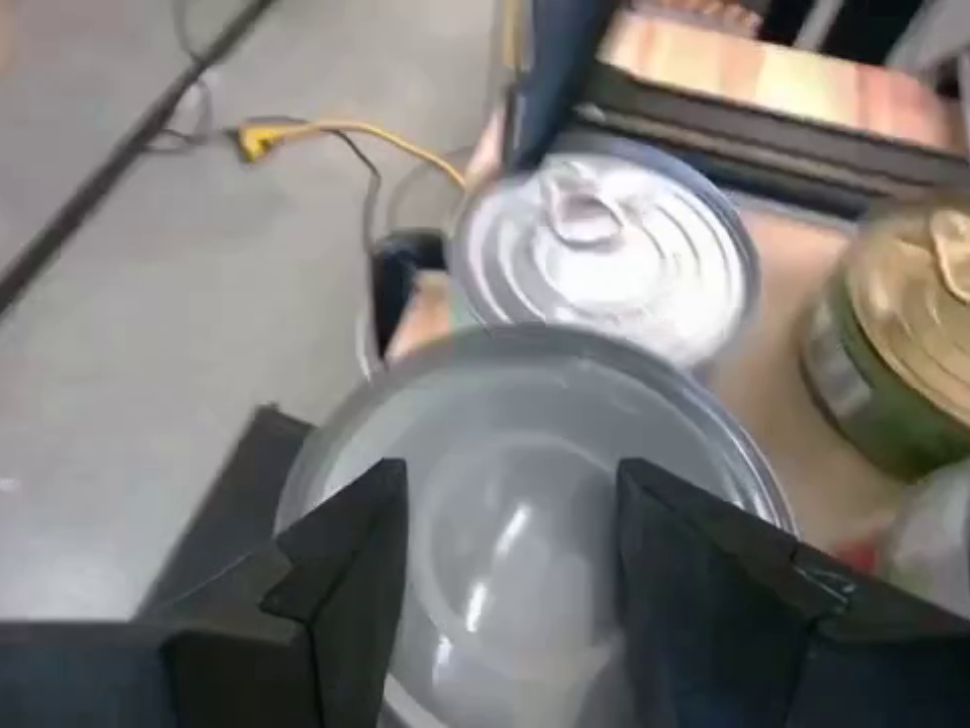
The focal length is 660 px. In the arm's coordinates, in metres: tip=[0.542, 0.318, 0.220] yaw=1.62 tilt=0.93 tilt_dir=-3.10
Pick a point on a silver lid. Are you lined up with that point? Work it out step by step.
Silver lid: at (540, 437)
Where the gripper would land if lowered vertically: (515, 486)
Error right in the picture ≈ 0.004 m
Error up in the picture ≈ 0.008 m
Picture right, in the arm's axes = (cos(yaw), sin(yaw)) = (cos(1.62), sin(1.62)) = (-0.049, 0.999)
Picture up, in the arm's axes = (-sin(yaw), cos(yaw)) = (-0.999, -0.049)
Move = error right · picture right + error up · picture up = 0.004 · (-0.049, 0.999) + 0.008 · (-0.999, -0.049) = (-0.008, 0.004) m
Goal = tip + move = (0.542, 0.318) + (-0.008, 0.004) = (0.534, 0.322) m
Length of the move = √((-0.008)² + 0.004²) = 0.009 m
Lined up (within 0.02 m)? 0.009 < 0.02, so yes
